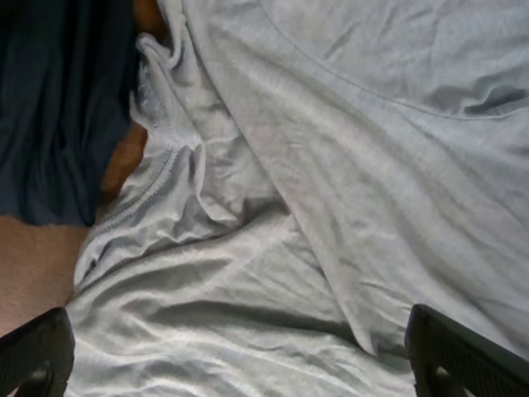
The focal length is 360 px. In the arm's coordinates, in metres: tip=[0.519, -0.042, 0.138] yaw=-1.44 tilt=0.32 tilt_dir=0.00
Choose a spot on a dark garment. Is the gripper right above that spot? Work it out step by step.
Dark garment: pixel (12, 70)
Where the gripper would land: (231, 220)
Offset right in the picture ≈ -0.108 m
Offset up in the picture ≈ 0.084 m
Picture right, in the arm's axes = (cos(yaw), sin(yaw)) = (cos(-1.44), sin(-1.44)) = (0.130, -0.991)
Picture up, in the arm's axes = (-sin(yaw), cos(yaw)) = (0.991, 0.130)
Move = offset right × picture right + offset up × picture up = -0.108 × (0.130, -0.991) + 0.084 × (0.991, 0.130) = (0.069, 0.118) m
New position = tip + move = (0.519, -0.042) + (0.069, 0.118) = (0.588, 0.076) m
Distance to move = √(0.069² + 0.118²) = 0.137 m
Lined up (within 0.02 m)? 0.137 ≥ 0.02, so no
